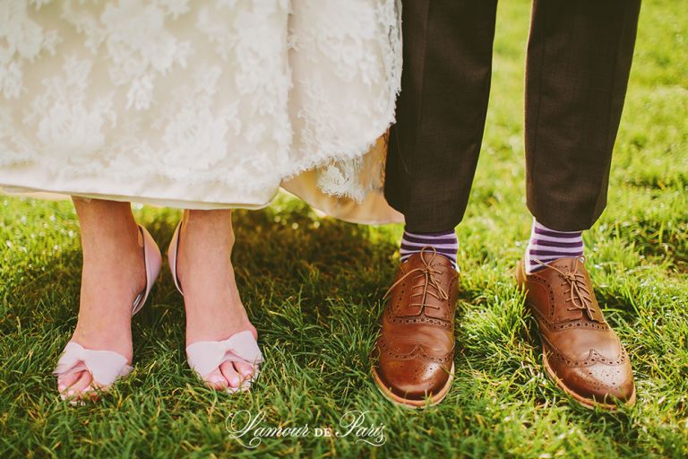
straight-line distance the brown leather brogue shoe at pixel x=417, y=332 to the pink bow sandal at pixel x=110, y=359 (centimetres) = 40.0
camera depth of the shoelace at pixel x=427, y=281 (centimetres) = 112.4
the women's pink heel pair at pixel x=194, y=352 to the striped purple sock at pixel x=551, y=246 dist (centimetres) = 51.3
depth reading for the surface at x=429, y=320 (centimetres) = 108.9
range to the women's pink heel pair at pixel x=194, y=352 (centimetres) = 107.1
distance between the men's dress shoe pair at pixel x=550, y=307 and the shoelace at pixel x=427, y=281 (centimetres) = 16.9
